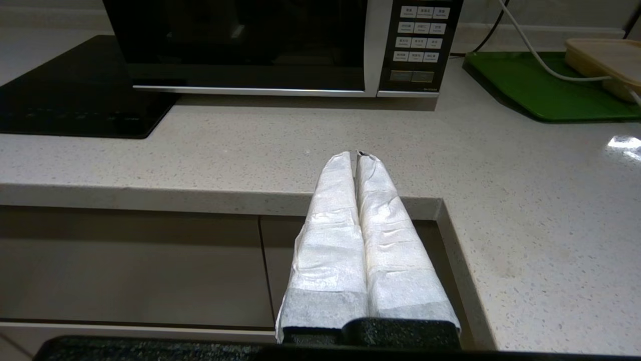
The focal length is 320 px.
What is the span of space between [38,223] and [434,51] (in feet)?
2.058

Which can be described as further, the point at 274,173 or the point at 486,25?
the point at 486,25

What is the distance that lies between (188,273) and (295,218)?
237 mm

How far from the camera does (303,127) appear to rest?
19.29 inches

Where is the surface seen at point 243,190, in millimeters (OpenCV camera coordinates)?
(-93, 10, 381)

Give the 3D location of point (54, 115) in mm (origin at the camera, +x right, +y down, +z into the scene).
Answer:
(-422, -106, 499)

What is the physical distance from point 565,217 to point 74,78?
0.800 meters

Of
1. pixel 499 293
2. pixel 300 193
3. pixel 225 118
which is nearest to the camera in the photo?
pixel 499 293

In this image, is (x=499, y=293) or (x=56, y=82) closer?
(x=499, y=293)

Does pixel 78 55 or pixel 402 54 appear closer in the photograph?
pixel 402 54

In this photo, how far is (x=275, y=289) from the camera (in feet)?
1.813

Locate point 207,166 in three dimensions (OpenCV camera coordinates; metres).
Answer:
(-0.149, -0.021, 0.415)

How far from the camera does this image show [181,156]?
0.431 metres

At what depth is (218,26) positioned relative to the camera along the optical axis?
1.449 ft

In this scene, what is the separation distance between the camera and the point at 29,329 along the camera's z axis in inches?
26.54

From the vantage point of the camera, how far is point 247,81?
0.492m

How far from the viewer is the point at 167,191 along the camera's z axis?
38.4 cm

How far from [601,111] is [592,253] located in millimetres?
339

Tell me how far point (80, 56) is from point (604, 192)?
92.4cm

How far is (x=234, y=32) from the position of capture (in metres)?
0.446

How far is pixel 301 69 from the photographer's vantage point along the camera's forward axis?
47.8 centimetres

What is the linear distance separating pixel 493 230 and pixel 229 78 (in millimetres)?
414

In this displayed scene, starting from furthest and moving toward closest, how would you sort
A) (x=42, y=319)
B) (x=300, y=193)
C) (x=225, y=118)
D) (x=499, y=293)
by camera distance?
(x=42, y=319)
(x=225, y=118)
(x=300, y=193)
(x=499, y=293)
